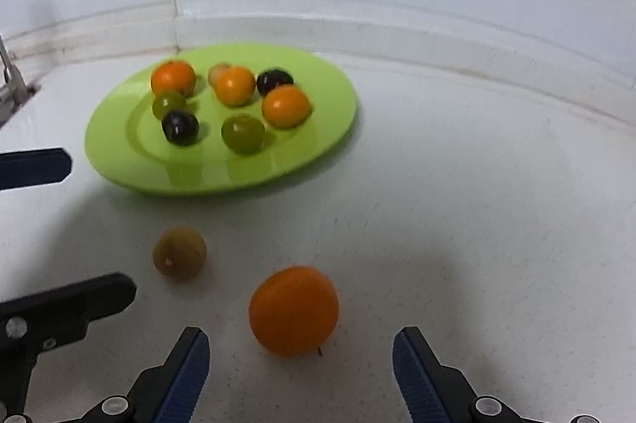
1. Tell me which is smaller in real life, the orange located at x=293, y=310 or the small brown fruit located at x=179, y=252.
small brown fruit
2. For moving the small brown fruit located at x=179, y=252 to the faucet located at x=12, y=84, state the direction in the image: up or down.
up
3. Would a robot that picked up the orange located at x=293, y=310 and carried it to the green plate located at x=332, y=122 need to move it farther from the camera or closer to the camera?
farther
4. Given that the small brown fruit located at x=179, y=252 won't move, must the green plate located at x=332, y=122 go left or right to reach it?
left
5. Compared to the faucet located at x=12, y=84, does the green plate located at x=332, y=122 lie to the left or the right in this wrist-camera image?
right
